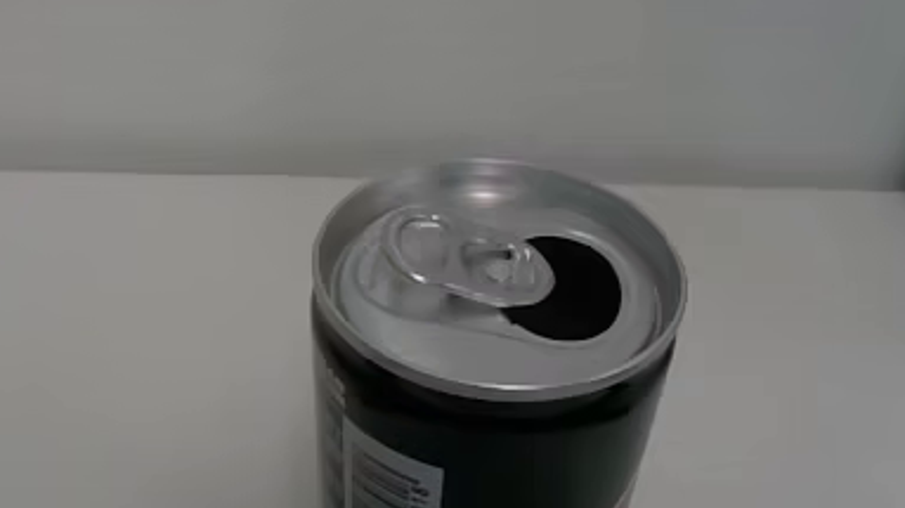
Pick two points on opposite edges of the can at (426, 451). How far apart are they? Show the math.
True span ≈ 4.7 cm
Edge pixels: (317, 422), (627, 506)
Span in the image = √((627 − 317)² + (506 − 422)²) = 321 px
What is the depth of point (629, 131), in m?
0.343
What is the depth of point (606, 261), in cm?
13.5
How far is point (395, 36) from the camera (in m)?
0.316
